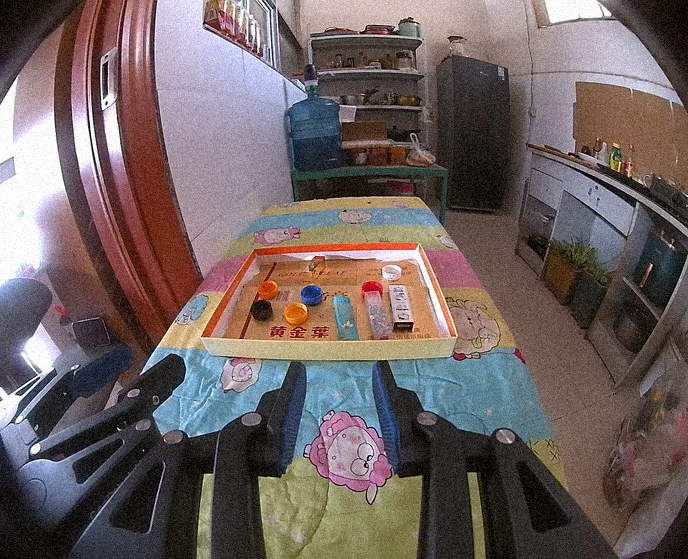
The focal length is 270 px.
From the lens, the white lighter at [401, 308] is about 13.3 in away.
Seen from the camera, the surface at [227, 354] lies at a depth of 11.8 in.
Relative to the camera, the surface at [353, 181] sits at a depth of 76.6 in.
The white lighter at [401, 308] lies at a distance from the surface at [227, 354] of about 9.0 in.
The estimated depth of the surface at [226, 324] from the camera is 13.7 in.
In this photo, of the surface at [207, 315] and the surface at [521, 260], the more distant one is the surface at [521, 260].
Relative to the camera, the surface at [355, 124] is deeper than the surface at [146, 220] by 34.5 in.
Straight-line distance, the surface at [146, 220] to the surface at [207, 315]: 7.1 in.
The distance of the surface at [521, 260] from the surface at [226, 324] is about 69.7 in.
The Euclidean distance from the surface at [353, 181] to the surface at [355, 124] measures 29.9 in.
